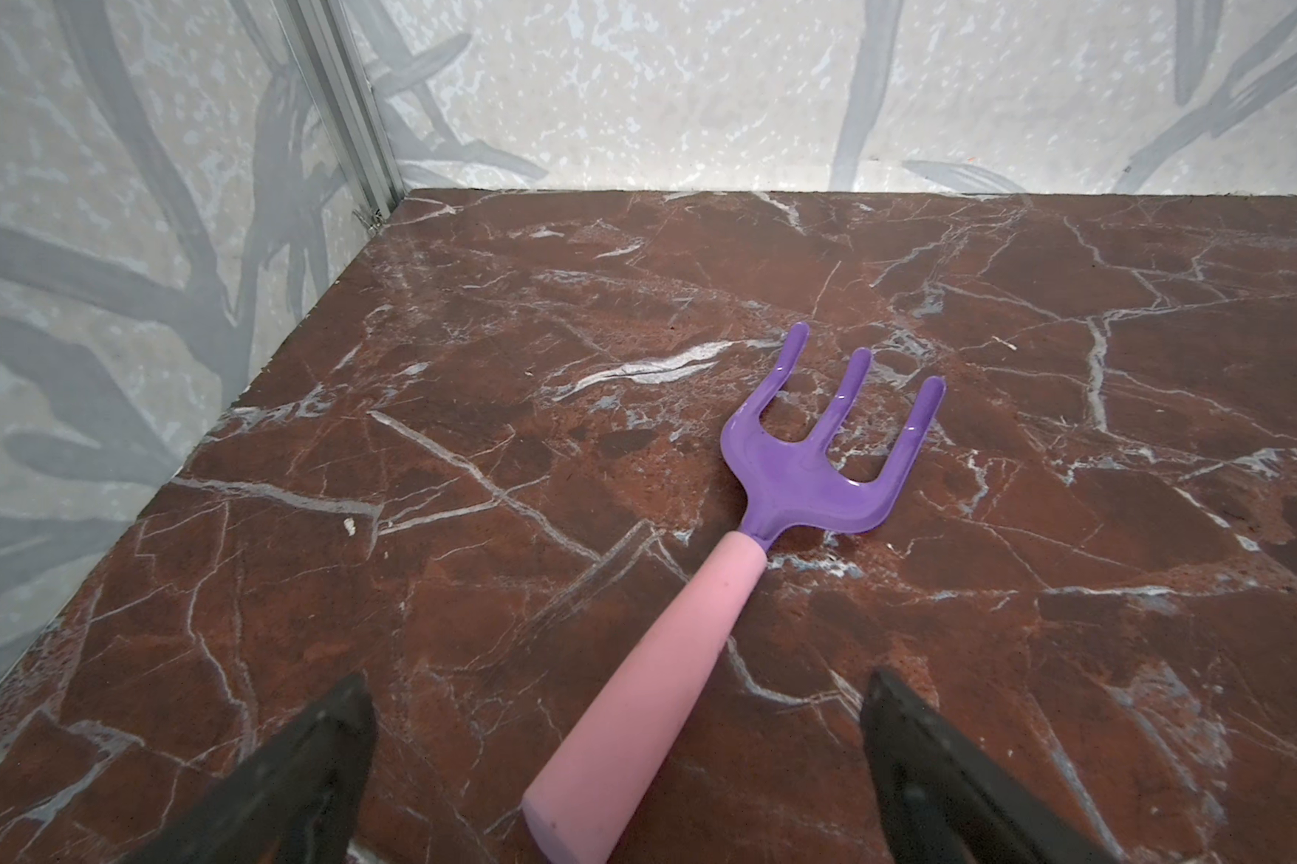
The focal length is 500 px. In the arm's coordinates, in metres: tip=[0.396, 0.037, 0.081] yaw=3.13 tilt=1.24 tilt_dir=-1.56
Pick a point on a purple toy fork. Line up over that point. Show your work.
Purple toy fork: at (586, 792)
Spot straight below the gripper: (622, 775)
Offset right in the image ≈ -0.010 m
Offset up in the image ≈ -0.003 m
Image right, in the arm's axes = (cos(yaw), sin(yaw)) = (cos(3.13), sin(3.13)) = (-1.000, 0.012)
Image up, in the arm's axes = (-sin(yaw), cos(yaw)) = (-0.012, -1.000)
Move = offset right * image right + offset up * image up = -0.010 * (-1.000, 0.012) + (-0.003) * (-0.012, -1.000) = (0.010, 0.003) m
Target = tip + move = (0.396, 0.037) + (0.010, 0.003) = (0.406, 0.040) m
Distance to move = sqrt(0.010^2 + 0.003^2) = 0.010 m
Lined up before the move (within 0.02 m)? 0.010 < 0.02, so yes
